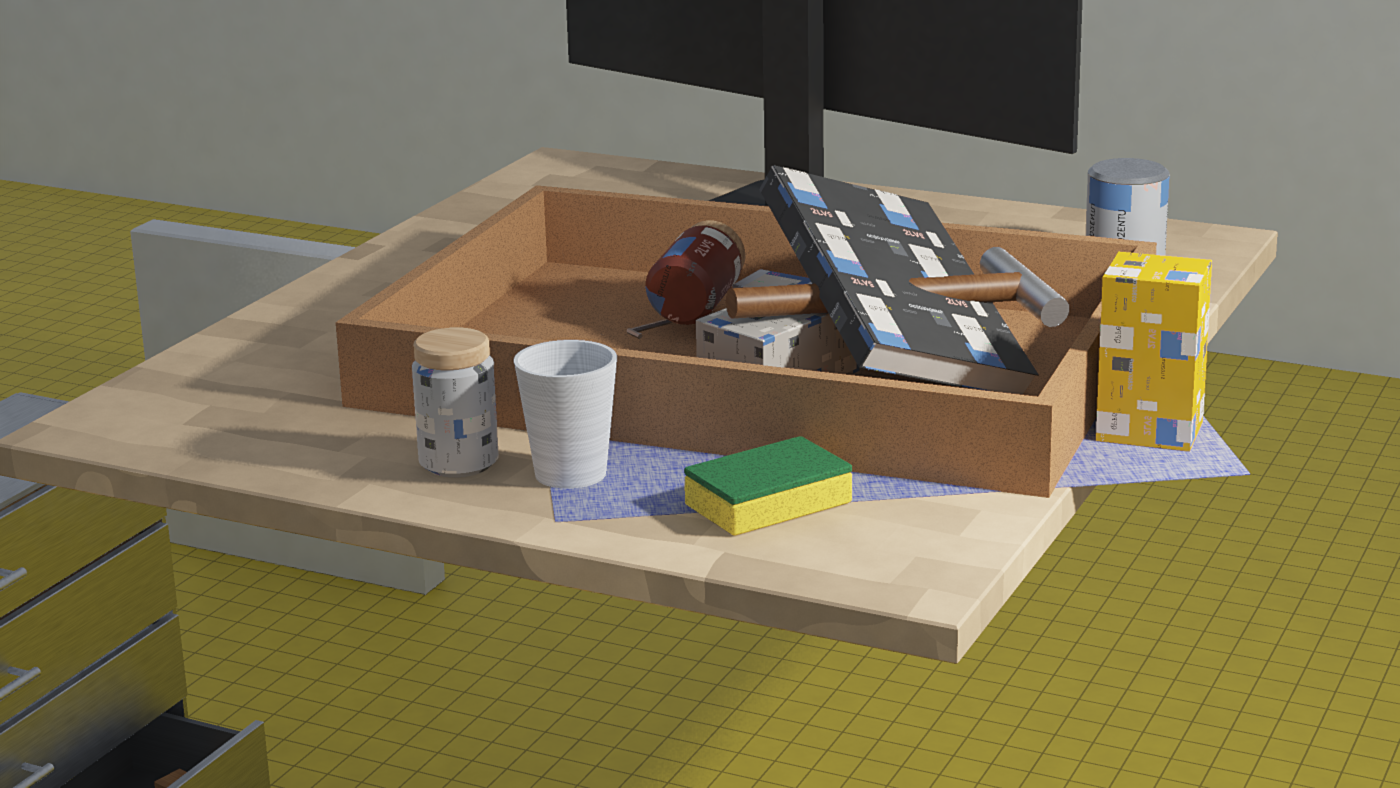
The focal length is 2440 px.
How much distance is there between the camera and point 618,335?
7.129ft

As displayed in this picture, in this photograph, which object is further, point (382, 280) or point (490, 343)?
point (382, 280)

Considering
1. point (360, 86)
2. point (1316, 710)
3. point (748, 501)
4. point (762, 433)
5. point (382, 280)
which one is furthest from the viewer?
point (360, 86)

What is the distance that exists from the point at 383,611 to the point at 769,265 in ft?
5.46

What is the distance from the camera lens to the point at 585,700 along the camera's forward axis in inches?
138.06

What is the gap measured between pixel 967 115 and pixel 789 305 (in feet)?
1.36

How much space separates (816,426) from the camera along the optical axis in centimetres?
188.5

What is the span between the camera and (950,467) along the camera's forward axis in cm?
185.7

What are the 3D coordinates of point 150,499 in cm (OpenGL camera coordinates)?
(-43.4, -8.3, -192.8)

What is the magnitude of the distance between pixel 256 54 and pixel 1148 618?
8.911 feet

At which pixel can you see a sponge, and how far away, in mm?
[768,485], 1791 mm

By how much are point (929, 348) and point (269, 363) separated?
59.0 centimetres

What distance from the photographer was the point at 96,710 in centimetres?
286.5

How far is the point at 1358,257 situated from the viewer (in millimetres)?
4540

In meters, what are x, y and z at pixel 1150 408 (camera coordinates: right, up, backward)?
(0.351, -0.011, -1.906)

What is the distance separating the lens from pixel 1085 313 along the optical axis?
2.19 metres

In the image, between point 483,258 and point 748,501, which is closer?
point 748,501

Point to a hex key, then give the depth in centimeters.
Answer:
[646,327], 218.2 centimeters

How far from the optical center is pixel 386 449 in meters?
1.95
